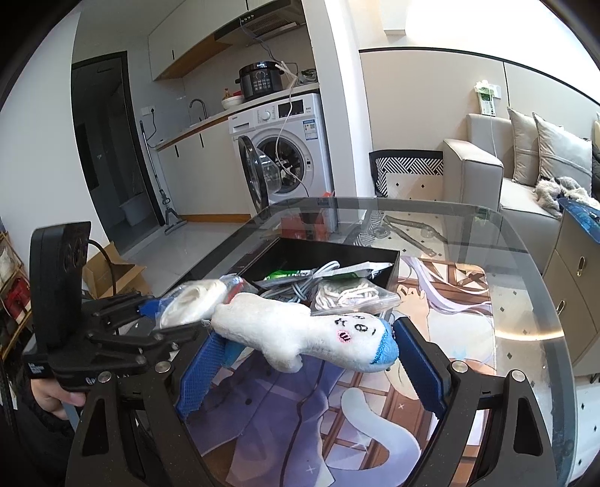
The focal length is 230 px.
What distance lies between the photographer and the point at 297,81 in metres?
1.04

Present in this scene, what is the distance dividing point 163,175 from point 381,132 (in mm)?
2064

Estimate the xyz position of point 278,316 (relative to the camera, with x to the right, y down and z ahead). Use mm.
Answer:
(-14, 24, 95)

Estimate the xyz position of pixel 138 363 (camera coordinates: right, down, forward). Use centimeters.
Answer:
(-9.7, 5.9, 9.3)

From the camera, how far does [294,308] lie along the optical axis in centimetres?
10.2

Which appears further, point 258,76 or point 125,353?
point 258,76

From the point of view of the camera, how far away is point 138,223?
2.54 meters

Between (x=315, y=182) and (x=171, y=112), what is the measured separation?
1.93 metres

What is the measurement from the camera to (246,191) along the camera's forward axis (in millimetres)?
1617

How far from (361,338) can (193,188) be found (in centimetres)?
215.7

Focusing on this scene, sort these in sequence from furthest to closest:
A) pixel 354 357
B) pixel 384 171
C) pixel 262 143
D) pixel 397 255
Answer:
pixel 384 171 → pixel 262 143 → pixel 397 255 → pixel 354 357

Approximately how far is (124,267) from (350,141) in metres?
1.42

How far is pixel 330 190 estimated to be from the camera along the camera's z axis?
4.127ft

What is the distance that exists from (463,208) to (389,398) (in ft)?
1.73

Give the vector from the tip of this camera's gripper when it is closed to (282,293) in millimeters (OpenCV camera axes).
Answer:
(-35, 3, 138)

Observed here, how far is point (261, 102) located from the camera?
3.600 ft

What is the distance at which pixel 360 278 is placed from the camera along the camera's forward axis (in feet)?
0.71

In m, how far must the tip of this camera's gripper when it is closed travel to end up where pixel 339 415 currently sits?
0.12

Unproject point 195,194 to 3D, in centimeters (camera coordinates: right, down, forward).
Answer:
(-105.6, -59.2, 186.4)

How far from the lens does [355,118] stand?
1073 millimetres

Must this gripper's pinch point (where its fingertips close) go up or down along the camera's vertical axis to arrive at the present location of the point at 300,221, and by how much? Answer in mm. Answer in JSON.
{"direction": "up", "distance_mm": 134}

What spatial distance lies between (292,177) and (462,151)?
919 millimetres

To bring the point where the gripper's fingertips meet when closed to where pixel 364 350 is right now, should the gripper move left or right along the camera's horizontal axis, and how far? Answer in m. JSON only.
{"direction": "right", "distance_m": 0.020}

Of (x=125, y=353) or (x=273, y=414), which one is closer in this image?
(x=125, y=353)

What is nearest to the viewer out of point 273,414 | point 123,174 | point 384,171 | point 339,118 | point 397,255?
point 273,414

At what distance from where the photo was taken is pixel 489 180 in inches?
25.35

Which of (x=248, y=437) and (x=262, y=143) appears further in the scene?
(x=262, y=143)
